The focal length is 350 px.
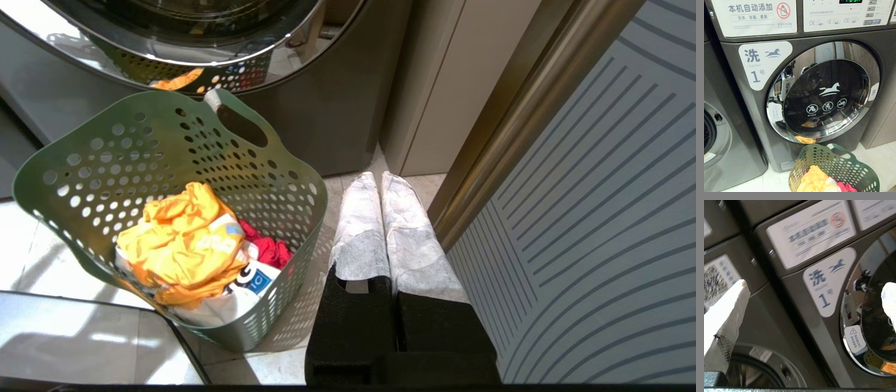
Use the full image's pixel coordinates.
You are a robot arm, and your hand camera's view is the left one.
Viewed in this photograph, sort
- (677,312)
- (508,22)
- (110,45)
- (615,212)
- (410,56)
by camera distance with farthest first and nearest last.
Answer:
(410,56) → (508,22) → (110,45) → (615,212) → (677,312)

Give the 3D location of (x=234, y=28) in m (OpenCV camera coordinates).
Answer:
(-0.195, -0.287, 0.604)

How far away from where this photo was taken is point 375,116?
761 millimetres

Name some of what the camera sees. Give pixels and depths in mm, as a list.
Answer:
- clothes [189,244]: 634 mm

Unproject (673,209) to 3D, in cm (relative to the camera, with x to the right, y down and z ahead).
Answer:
(18.5, 0.7, 19.9)

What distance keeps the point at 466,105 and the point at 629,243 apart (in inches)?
22.36

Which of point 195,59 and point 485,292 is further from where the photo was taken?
point 195,59

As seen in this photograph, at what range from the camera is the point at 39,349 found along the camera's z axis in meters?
0.618

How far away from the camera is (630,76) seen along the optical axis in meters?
0.226

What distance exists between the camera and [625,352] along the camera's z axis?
23.0cm

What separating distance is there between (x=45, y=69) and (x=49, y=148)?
0.134 meters

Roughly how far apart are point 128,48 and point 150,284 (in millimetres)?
389

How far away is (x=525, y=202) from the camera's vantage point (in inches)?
12.34

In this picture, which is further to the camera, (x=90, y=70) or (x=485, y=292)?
(x=90, y=70)

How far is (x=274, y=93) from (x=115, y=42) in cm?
24.3

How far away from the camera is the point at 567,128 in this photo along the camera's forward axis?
271mm

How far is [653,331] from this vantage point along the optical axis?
21.0 cm

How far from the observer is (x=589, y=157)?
0.823ft
